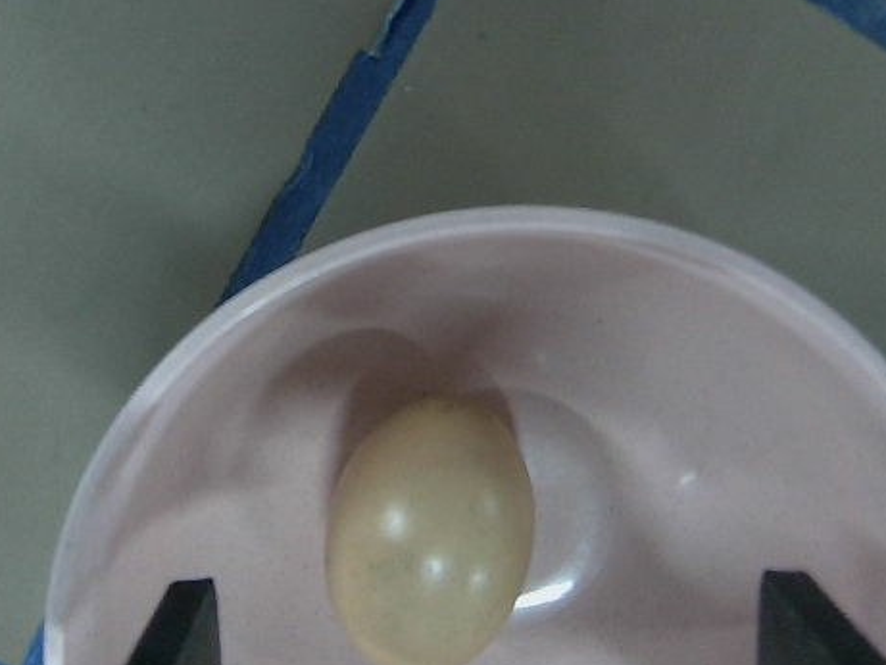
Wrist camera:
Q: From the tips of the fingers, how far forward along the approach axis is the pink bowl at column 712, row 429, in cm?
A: 2.6 cm
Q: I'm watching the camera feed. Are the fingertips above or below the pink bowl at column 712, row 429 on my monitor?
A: Below
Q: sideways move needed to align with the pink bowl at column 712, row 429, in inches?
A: Right by 1.9 in
